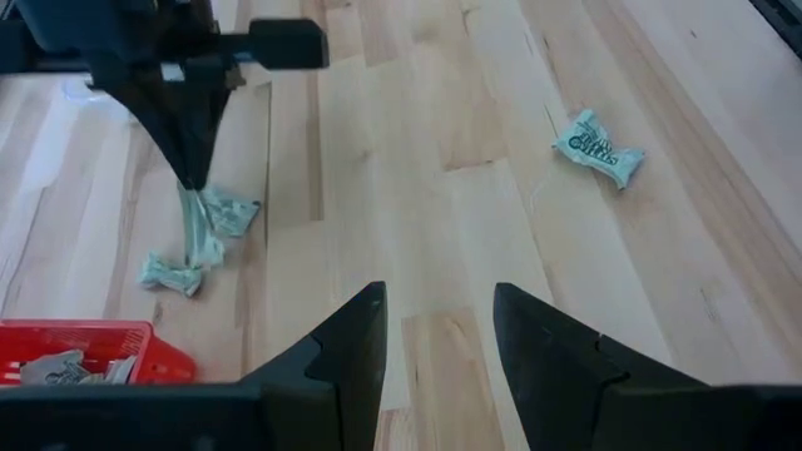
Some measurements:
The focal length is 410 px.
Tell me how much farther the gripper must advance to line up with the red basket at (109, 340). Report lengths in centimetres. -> 9.9 cm
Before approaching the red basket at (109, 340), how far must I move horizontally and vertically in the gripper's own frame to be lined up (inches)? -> 7.1 in to the left, 3.3 in down
